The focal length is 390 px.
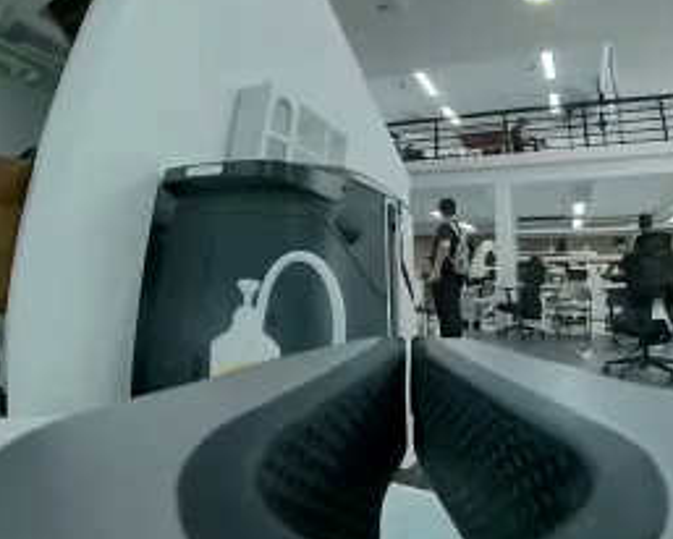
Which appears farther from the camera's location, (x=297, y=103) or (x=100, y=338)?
(x=297, y=103)

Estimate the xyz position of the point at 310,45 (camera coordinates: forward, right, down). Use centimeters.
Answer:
(310.6, -29.1, -193.2)

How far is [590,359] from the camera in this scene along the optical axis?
387.7cm

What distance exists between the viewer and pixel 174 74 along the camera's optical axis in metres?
1.058

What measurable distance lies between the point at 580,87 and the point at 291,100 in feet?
25.108

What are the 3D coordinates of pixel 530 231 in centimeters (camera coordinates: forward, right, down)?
(712.5, 373.8, -60.1)

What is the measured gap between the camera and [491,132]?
6932mm

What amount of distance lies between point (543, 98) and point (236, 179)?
9.022m

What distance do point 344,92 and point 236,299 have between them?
3.237 m

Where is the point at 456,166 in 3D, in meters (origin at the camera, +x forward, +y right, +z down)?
(6.577, 2.116, -1.776)

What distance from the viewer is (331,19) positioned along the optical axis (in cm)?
337.0

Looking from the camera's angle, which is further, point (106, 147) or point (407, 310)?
point (407, 310)

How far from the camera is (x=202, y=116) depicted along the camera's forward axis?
89.99 inches

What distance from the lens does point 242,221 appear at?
38.01 inches

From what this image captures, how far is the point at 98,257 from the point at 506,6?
843.8 cm

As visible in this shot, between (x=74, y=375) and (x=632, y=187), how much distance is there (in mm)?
7866

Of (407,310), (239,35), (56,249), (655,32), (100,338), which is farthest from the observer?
(655,32)

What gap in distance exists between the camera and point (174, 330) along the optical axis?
41.62 inches

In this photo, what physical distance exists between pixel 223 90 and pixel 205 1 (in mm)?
1369

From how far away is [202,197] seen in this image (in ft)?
3.403

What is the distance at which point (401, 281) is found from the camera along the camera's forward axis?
3.836ft

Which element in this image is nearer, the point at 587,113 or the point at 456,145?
the point at 587,113

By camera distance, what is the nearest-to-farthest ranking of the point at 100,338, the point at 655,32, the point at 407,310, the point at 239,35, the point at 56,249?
the point at 56,249, the point at 100,338, the point at 407,310, the point at 239,35, the point at 655,32
